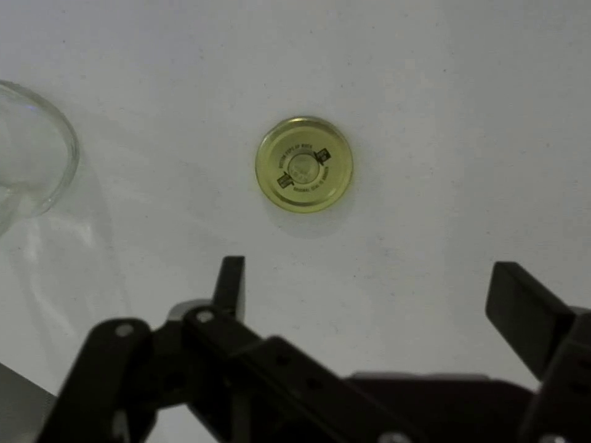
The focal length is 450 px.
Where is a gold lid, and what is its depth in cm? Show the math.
Pixel: (304, 155)
Edges: (255, 164), (352, 164)
Span in the image = 352 − 255 = 97 px
Real span ≈ 6.4 cm
Depth = focal length × real span ÷ span in the image = 450 × 6.4 ÷ 97 = 29.7 cm
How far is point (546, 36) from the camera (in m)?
0.272
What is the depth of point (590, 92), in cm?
28.4
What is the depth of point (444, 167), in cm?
30.6
